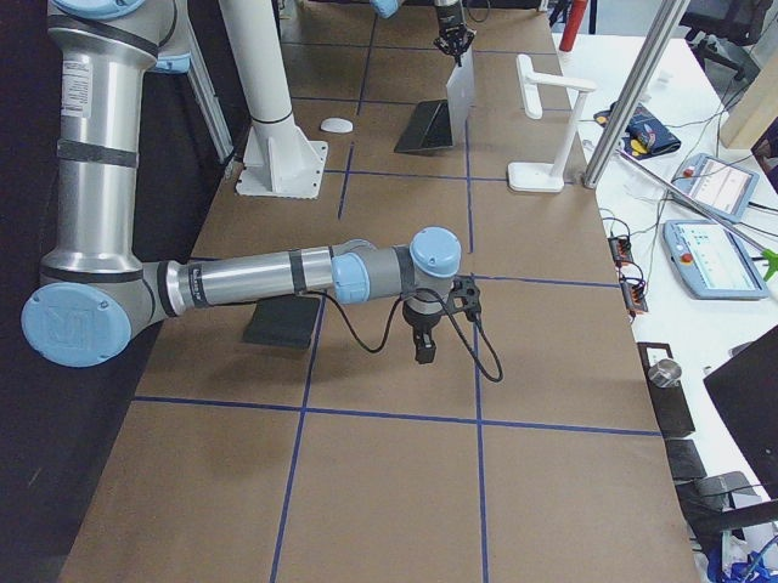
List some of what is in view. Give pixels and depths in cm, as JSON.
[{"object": "red cylinder bottle", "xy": [574, 20], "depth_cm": 200.5}, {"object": "black monitor", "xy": [744, 389], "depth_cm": 89.8}, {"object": "aluminium frame post", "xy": [607, 148], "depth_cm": 131.7}, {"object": "silver metal cylinder", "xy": [666, 373], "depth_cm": 108.2}, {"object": "navy patterned pouch", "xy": [646, 136], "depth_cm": 171.4}, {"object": "black office chair", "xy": [719, 30], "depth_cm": 315.1}]
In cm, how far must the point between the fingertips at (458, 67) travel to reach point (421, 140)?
25.2
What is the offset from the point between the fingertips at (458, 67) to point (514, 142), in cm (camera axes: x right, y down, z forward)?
22.5, 17.5, 18.4
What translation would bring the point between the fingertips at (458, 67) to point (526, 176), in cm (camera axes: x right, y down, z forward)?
22.6, 32.7, 4.9
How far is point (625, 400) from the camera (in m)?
1.04
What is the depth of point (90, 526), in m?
0.89
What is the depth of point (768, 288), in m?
1.31
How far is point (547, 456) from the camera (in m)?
0.96
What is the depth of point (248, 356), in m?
1.10
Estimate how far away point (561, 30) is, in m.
2.09
